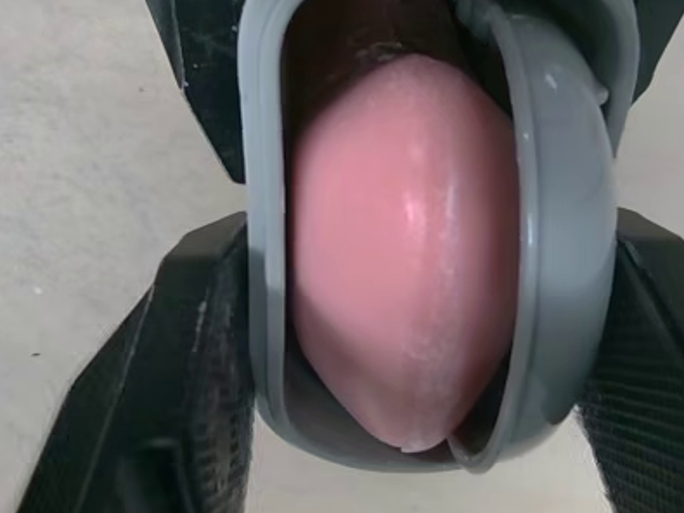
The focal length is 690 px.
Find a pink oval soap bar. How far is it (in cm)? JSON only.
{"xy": [406, 182], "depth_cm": 6.3}
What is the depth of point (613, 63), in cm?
7.1
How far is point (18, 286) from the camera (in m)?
0.139
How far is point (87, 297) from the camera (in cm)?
14.2
